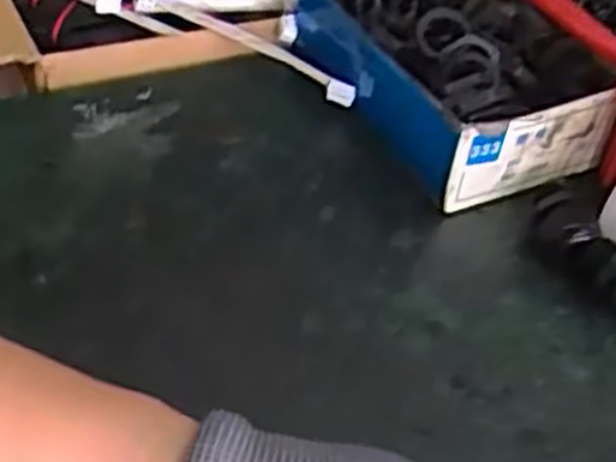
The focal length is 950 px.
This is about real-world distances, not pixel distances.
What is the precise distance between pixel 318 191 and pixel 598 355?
0.491ft

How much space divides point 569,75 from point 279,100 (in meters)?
0.148

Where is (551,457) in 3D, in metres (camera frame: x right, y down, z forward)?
(0.096, 0.089, 0.370)

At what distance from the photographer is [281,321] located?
40.6 centimetres

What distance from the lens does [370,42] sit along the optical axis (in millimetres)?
479

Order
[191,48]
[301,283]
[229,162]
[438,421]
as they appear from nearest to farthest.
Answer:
[438,421], [301,283], [229,162], [191,48]

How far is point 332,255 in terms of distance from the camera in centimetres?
43.7

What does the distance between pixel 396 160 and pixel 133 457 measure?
0.258m

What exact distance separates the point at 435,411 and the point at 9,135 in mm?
248

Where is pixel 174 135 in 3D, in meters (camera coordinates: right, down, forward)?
(-0.068, -0.048, 0.482)

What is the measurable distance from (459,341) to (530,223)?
77 mm

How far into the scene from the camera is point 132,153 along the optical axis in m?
0.463

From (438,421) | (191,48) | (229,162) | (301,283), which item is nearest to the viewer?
(438,421)

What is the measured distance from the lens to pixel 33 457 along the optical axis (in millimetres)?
256

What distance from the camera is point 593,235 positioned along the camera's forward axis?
437mm

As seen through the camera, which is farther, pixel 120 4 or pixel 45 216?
pixel 120 4

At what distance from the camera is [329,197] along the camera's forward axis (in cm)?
46.0

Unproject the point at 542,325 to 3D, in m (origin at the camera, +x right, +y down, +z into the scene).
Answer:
(0.103, 0.042, 0.422)

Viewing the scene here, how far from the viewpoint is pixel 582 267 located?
43.8 cm

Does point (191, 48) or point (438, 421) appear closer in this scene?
point (438, 421)

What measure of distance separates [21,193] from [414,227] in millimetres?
185

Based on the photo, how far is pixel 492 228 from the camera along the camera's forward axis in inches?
18.45

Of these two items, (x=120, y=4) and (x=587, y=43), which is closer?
(x=587, y=43)
